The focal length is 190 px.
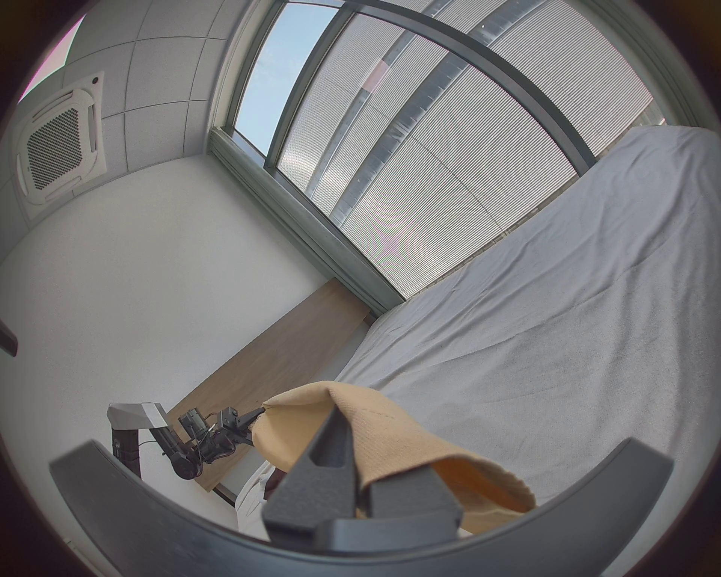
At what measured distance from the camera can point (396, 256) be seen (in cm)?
132.6

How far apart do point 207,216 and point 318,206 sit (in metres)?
0.911

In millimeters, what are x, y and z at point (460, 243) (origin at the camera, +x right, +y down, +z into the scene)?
(602, -271, 1060)

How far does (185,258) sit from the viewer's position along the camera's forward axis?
1019 mm

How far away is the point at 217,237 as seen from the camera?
1215mm

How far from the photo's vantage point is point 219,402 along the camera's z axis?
733 mm

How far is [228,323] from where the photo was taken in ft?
3.293

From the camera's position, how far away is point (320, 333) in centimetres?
122.2

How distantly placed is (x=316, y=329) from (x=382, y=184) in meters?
1.015

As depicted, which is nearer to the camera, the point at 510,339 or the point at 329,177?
the point at 510,339

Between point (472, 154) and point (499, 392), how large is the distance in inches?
42.78

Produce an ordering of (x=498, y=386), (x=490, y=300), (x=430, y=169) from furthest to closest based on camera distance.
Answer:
1. (x=430, y=169)
2. (x=490, y=300)
3. (x=498, y=386)

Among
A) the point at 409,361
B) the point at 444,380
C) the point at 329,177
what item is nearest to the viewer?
the point at 444,380

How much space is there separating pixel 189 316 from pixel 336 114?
1.567 metres

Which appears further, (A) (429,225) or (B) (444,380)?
(A) (429,225)

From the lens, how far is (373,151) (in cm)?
105.7

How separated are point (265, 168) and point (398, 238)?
1342 millimetres

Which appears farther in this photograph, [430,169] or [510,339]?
[430,169]

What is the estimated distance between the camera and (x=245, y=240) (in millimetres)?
1337

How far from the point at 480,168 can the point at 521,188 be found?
0.786ft

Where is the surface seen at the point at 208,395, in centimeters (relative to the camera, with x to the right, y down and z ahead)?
(-73.7, 52.0, 72.3)

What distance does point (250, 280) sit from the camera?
1.217 meters

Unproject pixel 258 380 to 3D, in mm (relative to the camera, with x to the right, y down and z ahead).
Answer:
(-525, 478, 889)
